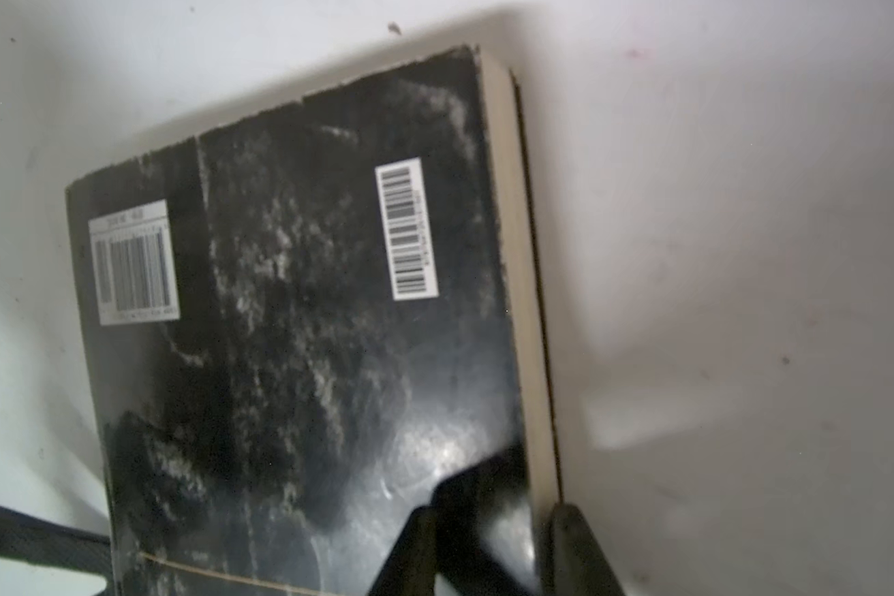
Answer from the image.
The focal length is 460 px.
Q: How far forward, along the gripper's axis, is the cover @ column 308, row 358 from the tips of the jaws?
1. 3.4 centimetres
2. 1.6 centimetres
A: 2. 1.6 centimetres
Q: Would the tool's pointing direction hit within 3 centimetres of the cover @ column 308, row 358?
1. No
2. Yes
A: 1. No
